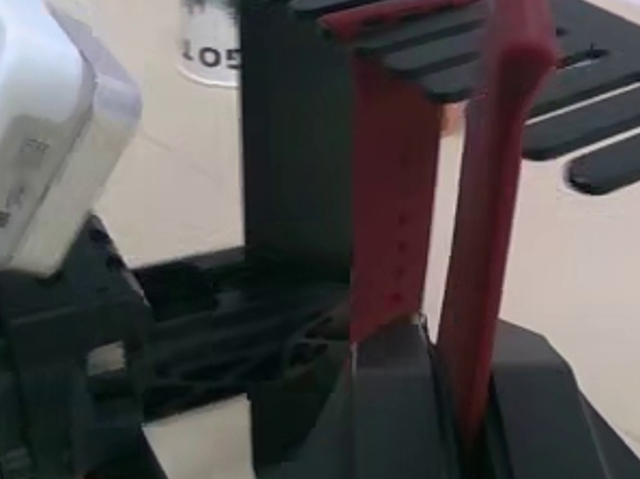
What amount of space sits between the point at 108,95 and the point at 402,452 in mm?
88

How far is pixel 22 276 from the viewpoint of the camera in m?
0.150

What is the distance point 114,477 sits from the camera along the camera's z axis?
16.7 cm

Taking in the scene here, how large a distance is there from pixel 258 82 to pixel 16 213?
55 mm

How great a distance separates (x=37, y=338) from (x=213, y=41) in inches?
14.96

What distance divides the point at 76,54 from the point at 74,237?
0.113ft

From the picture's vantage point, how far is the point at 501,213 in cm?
6.3

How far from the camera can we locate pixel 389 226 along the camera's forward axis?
147 mm

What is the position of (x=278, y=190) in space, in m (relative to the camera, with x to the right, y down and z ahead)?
(-0.009, -0.011, 0.185)

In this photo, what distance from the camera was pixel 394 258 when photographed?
0.501ft

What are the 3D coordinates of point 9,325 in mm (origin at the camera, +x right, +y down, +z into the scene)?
(-53, 15, 145)

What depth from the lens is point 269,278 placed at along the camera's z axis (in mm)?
197

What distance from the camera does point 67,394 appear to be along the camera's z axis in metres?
0.155

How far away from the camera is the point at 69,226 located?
144 millimetres

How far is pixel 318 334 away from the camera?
0.194 metres

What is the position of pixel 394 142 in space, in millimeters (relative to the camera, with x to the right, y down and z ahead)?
(12, -15, 134)
